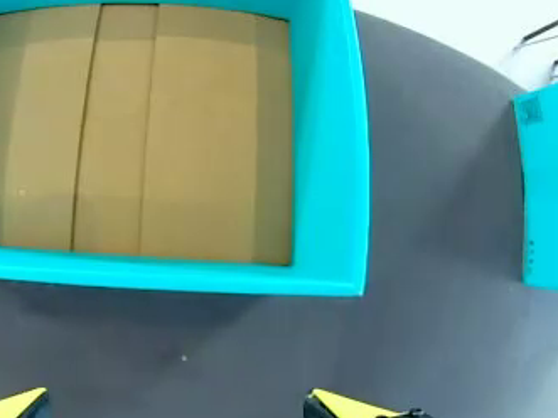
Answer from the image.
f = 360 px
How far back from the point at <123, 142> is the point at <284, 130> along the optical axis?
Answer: 2in
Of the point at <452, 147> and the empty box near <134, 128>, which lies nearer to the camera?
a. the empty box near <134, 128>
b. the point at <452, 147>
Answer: a. the empty box near <134, 128>
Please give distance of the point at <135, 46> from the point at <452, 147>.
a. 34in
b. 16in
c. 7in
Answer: b. 16in
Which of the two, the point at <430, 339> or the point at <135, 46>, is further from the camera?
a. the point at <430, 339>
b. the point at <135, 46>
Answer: a. the point at <430, 339>
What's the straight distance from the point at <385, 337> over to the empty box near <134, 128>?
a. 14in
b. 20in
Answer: a. 14in
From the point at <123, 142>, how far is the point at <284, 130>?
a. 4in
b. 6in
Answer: b. 6in
